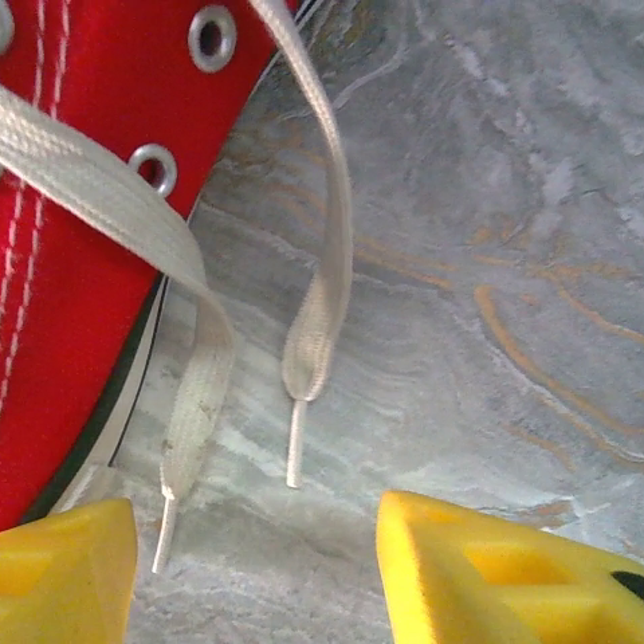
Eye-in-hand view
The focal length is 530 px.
To approach the marble at pixel column 503, row 385, should a gripper at the image's centre head right or left in the picture?
Answer:
Right
A point one quarter of the way from the marble at pixel column 503, row 385 toward the shoe at pixel column 4, row 188 lies on which side of the marble at pixel column 503, row 385, right or left?
Answer:
Left
Suppose the gripper picks items starting from the bottom of the frame and working up. Which of the marble at pixel column 503, row 385 or the shoe at pixel column 4, row 188 does it pick second?
Answer:
The shoe
